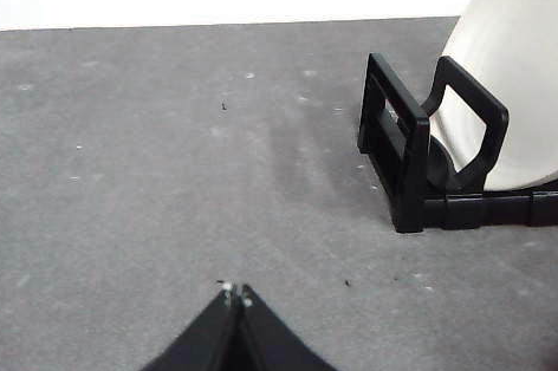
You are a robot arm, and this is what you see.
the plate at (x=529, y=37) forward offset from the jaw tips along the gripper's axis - 11 inches
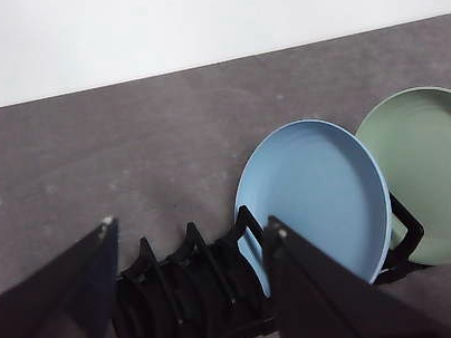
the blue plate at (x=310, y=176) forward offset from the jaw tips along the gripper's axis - 15 inches
